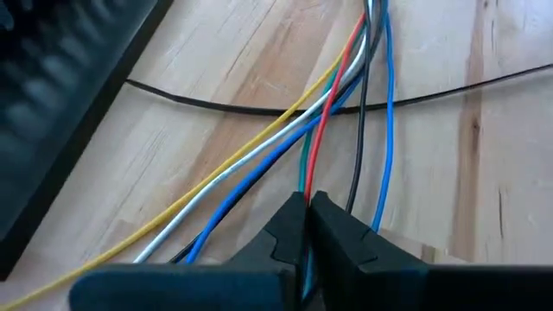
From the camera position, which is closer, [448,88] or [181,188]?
[181,188]

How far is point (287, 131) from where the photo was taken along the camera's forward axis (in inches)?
4.67

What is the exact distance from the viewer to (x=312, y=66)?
0.135 m

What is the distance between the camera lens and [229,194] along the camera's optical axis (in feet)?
0.344

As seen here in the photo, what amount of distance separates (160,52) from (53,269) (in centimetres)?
9.6

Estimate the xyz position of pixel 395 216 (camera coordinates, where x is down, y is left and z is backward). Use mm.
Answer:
(22, -44, -106)

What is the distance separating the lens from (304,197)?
0.101 m

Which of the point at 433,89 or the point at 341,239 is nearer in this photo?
the point at 341,239

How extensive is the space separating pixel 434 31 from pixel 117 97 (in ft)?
0.533

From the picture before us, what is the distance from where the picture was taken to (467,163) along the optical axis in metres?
0.118

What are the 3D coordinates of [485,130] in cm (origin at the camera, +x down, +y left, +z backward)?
(-1.2, -9.4, -12.5)

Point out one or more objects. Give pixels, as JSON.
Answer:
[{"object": "cables", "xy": [340, 82]}]

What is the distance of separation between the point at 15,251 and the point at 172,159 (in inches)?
2.25

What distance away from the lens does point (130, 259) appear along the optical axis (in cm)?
9.4

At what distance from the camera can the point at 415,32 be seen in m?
0.149

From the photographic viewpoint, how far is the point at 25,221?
9.5cm

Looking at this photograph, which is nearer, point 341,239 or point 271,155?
point 341,239

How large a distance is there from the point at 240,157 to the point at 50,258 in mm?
72
